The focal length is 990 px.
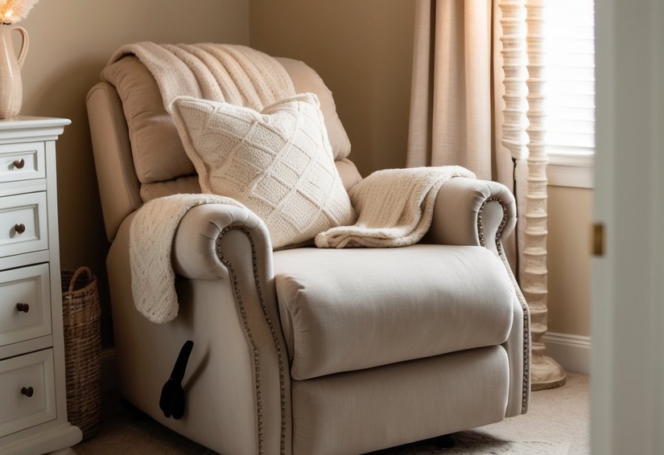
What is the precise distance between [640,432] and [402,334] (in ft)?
4.44

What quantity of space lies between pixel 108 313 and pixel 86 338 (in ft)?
1.82

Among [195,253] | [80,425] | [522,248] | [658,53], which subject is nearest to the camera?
[658,53]

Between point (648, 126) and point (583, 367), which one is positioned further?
point (583, 367)

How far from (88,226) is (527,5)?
5.13ft

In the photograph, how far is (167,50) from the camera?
300 centimetres

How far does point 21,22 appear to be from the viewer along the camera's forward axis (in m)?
2.96

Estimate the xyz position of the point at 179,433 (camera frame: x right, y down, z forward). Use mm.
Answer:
(-422, 570, 2743)

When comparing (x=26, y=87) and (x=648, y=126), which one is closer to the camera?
(x=648, y=126)

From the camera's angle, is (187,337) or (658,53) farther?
(187,337)

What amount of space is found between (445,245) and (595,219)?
1616 mm

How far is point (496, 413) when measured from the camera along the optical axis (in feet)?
8.51

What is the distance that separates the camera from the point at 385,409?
2.40 m

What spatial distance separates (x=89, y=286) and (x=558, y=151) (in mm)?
1618

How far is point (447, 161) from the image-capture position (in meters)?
3.32

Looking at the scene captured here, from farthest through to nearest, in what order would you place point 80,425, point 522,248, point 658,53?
point 522,248, point 80,425, point 658,53

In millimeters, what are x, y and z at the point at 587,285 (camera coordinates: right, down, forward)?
(865, 197, 3317)

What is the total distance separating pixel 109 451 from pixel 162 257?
0.61 meters

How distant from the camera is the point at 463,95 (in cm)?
333

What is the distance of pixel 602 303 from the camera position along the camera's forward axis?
3.40 feet

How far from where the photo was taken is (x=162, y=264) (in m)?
2.45

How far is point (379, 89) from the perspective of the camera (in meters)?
3.66

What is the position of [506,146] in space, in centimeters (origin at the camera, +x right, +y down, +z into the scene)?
(56, -26, 317)
